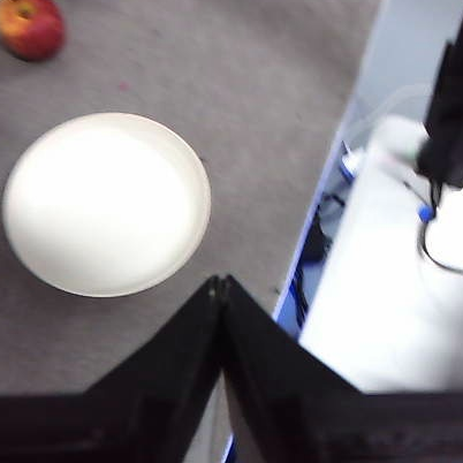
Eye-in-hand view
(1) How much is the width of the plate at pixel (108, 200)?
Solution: About 207 mm.
